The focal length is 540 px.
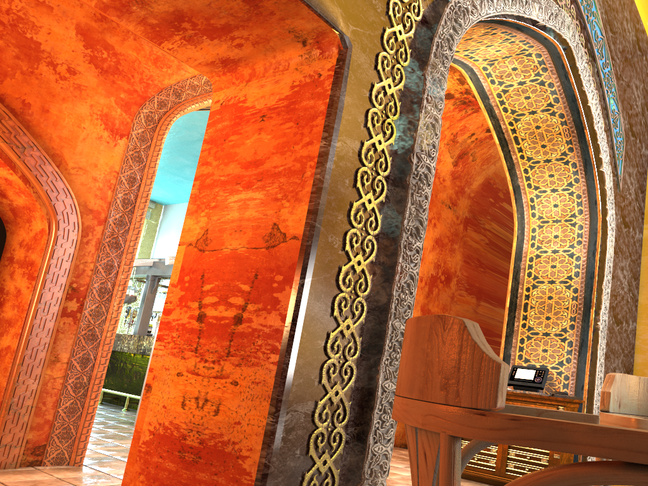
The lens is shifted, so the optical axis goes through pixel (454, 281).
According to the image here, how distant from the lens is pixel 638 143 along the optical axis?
7940 mm

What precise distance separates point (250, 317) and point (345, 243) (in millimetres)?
592

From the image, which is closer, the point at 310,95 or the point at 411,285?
the point at 310,95

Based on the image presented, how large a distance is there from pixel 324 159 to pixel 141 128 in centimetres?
335

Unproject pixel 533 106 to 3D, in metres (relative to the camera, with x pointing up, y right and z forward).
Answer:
(1.95, 0.85, 6.01)

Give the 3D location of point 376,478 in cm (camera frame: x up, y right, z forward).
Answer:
(-104, -39, 285)

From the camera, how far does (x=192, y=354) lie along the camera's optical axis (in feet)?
9.38

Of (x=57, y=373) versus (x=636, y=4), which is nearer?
(x=57, y=373)

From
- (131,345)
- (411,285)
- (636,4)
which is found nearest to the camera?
(411,285)

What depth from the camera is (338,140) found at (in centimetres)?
274

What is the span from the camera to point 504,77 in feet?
19.1

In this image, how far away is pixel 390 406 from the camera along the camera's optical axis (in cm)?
297

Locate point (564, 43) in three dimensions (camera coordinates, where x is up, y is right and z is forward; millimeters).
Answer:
(2354, 1051, 5340)

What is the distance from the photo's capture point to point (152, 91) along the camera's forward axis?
5101 millimetres

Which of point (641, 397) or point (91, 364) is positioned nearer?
point (641, 397)

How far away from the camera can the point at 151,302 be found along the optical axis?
385 inches

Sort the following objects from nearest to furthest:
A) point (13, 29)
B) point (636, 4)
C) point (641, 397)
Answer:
1. point (641, 397)
2. point (13, 29)
3. point (636, 4)

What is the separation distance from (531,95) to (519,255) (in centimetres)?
200

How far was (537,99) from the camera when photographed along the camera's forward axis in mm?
5913

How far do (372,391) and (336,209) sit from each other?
102 centimetres

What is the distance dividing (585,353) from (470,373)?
217 inches

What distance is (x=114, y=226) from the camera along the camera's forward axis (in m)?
4.81

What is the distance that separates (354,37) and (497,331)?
8708 mm
